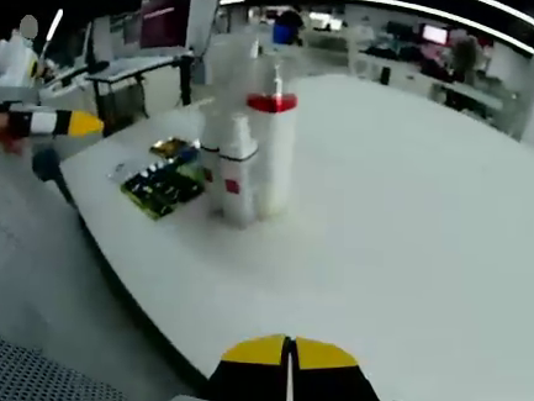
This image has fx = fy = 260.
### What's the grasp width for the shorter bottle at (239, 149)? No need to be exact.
Approximately 3 cm.

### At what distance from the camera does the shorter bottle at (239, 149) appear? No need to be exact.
It's about 22 cm away.

